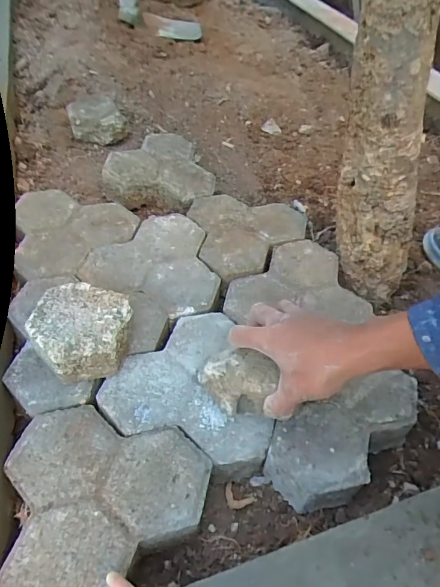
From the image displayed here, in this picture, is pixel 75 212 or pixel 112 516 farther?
pixel 75 212

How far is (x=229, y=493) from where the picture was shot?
443 millimetres

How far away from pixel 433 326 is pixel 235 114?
90.8cm

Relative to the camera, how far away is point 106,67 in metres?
1.152

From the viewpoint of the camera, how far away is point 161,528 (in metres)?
0.363

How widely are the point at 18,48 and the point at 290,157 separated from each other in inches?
34.75

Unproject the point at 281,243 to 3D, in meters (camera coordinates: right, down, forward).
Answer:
(0.093, -0.077, 0.631)

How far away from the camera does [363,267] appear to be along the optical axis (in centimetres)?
60.1

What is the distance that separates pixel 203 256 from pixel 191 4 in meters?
1.413

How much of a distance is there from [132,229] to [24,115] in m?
0.541

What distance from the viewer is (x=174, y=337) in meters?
0.510

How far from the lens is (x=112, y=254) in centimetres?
59.9

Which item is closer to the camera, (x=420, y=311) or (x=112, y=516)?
(x=420, y=311)

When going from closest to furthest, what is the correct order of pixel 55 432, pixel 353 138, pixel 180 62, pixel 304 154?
pixel 55 432 < pixel 353 138 < pixel 304 154 < pixel 180 62

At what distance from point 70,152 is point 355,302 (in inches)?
26.38

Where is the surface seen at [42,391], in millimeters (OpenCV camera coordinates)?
(-193, 106, 447)

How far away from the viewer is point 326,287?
575mm

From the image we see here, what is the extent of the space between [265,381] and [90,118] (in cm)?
71.1

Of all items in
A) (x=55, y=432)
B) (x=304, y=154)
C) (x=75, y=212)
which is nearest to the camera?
(x=55, y=432)

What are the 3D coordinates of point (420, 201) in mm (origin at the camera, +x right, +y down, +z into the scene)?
(403, -184, 829)

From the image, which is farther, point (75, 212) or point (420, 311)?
point (75, 212)

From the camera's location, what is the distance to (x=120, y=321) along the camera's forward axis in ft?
1.463

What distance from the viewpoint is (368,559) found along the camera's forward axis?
0.336 m
